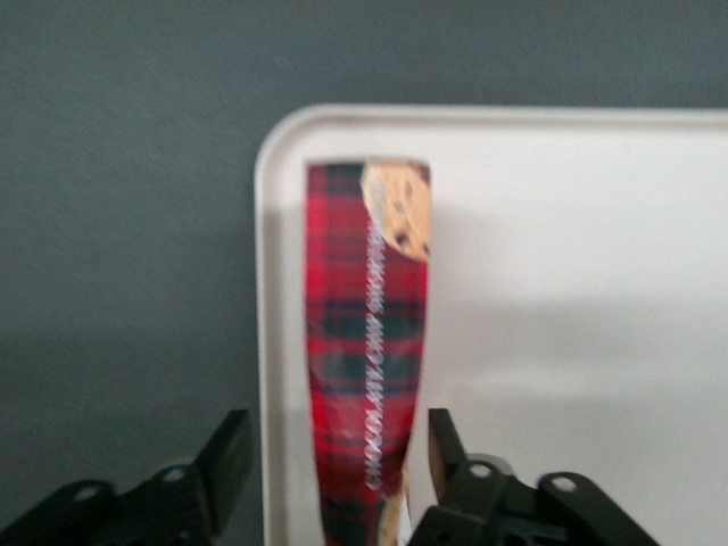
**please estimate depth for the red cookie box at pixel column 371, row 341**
0.132 m.

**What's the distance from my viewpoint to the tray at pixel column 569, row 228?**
0.217 m.

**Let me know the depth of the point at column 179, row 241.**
0.209 m.

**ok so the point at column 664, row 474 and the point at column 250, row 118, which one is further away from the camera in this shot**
The point at column 664, row 474.

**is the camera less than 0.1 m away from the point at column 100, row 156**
Nope.

